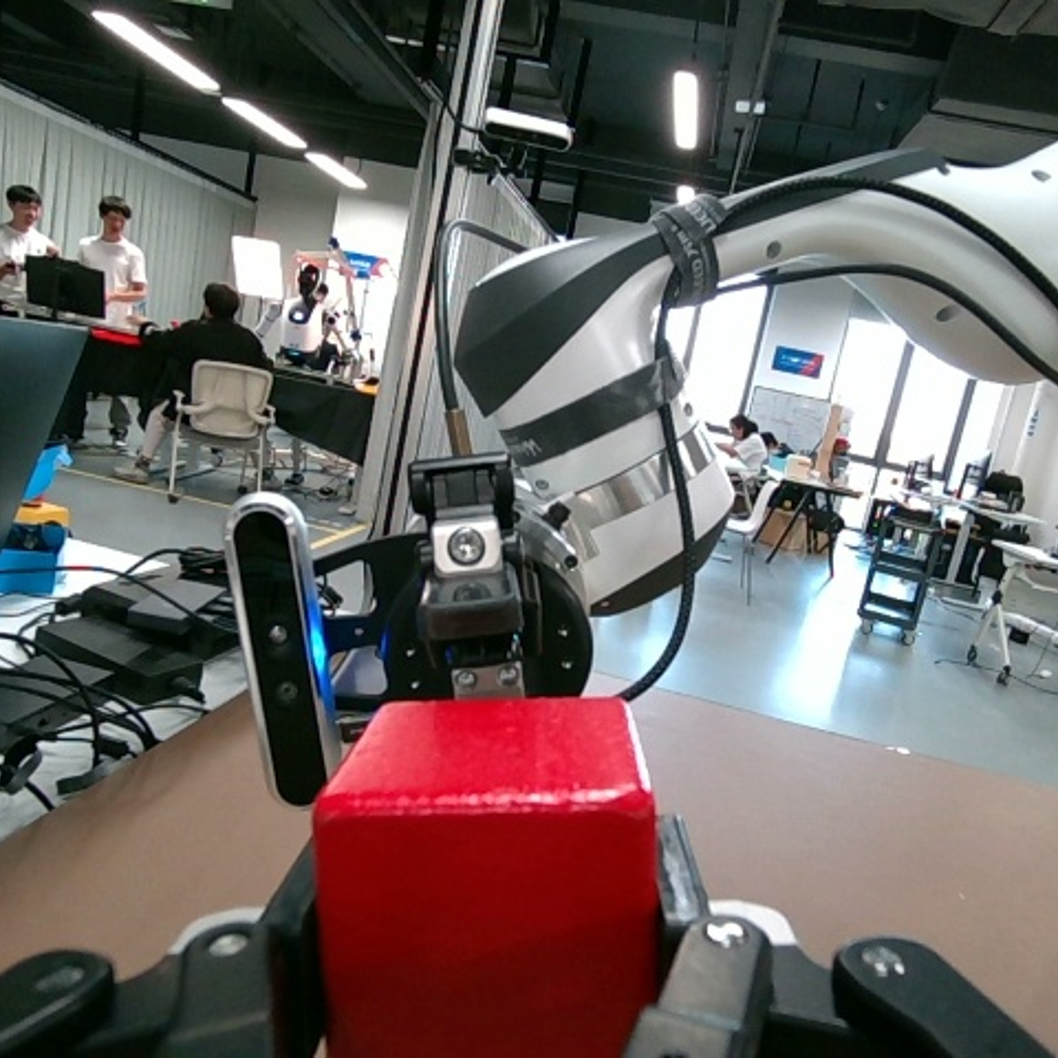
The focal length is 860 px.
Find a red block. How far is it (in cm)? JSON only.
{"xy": [488, 882], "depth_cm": 12.7}
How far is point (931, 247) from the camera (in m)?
0.405
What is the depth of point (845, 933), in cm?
75.8
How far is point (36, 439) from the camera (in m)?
1.045
